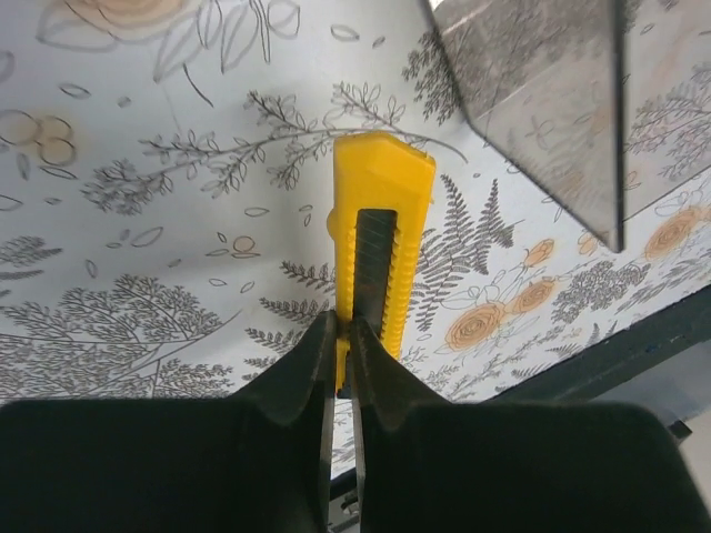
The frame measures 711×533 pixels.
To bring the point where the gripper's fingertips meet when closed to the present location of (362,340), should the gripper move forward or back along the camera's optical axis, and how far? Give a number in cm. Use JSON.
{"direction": "back", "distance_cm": 3.4}

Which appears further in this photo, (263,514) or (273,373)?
(273,373)

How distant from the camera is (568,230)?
23.2 cm

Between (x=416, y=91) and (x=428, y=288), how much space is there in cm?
10.2

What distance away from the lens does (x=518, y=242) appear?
0.726ft

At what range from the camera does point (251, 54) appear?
117 millimetres

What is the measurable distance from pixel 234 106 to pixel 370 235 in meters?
0.055

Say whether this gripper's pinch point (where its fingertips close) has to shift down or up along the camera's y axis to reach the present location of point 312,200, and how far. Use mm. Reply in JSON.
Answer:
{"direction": "up", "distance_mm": 43}

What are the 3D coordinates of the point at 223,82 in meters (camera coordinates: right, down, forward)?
(-0.034, -0.052, 0.119)

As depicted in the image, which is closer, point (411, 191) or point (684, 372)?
point (411, 191)

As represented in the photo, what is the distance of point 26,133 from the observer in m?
0.109

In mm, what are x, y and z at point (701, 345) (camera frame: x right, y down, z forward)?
(402, 85, 488)

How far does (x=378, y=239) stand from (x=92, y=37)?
0.276 feet

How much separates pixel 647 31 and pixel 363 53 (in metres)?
0.117

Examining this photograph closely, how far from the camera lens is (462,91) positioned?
0.493ft

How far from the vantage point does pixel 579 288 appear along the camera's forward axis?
28.1 cm

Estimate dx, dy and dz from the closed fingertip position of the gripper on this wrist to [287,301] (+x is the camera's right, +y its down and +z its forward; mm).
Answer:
(-24, -5, 36)

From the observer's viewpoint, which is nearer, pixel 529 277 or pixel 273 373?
pixel 273 373

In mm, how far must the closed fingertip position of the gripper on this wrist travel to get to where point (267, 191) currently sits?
51

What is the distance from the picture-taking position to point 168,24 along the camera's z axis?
10.6 centimetres

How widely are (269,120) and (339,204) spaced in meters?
0.044

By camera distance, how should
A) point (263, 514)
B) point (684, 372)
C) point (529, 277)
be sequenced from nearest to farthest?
point (263, 514), point (529, 277), point (684, 372)

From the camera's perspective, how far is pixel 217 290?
0.167 m

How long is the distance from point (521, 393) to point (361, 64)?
1.047ft

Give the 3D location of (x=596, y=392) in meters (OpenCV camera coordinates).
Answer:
(0.257, 0.126, 0.445)

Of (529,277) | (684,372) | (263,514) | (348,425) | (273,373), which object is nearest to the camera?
(263,514)

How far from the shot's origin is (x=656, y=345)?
0.422 m
